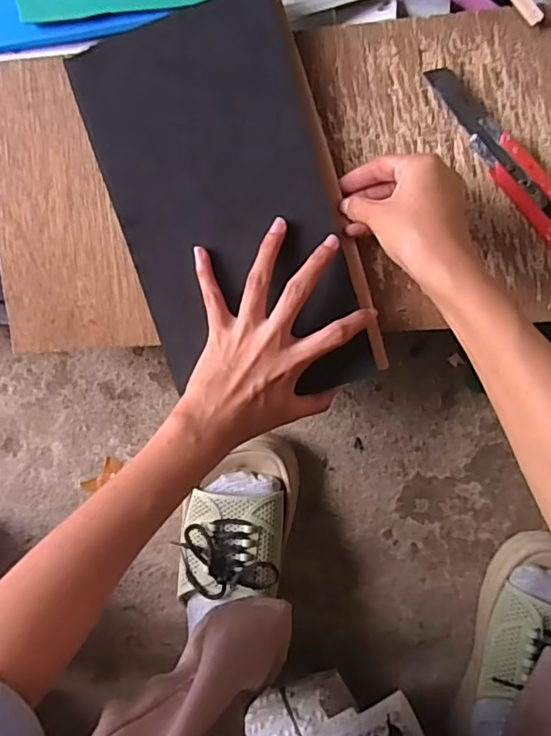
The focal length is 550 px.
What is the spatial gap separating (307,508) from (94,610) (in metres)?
0.251

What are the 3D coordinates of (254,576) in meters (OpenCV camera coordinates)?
(-0.018, 0.178, 0.465)

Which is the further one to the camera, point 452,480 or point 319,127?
point 452,480

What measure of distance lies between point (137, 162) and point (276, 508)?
307 mm

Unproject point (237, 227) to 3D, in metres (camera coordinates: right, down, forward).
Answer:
(-0.028, -0.103, 0.402)

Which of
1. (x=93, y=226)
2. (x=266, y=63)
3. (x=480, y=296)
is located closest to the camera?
(x=480, y=296)

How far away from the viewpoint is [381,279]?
16.79 inches

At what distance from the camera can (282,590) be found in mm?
536

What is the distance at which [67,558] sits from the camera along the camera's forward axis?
30.9 centimetres

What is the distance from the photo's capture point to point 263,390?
383 millimetres

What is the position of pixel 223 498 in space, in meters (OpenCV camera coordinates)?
(-0.047, 0.117, 0.491)

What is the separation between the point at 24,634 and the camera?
11.16 inches

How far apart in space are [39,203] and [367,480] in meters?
0.374

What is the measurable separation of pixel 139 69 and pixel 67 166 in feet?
0.314

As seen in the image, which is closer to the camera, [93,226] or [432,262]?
[432,262]

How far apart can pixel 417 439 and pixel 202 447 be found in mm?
235

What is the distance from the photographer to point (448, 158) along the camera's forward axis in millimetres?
412

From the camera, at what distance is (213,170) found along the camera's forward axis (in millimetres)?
397

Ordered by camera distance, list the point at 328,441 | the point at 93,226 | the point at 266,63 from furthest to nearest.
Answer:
the point at 328,441 → the point at 93,226 → the point at 266,63

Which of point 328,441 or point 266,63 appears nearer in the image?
point 266,63

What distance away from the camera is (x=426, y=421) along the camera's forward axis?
0.511 metres

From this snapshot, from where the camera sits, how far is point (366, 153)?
1.354 ft

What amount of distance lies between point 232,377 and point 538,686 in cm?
33.8
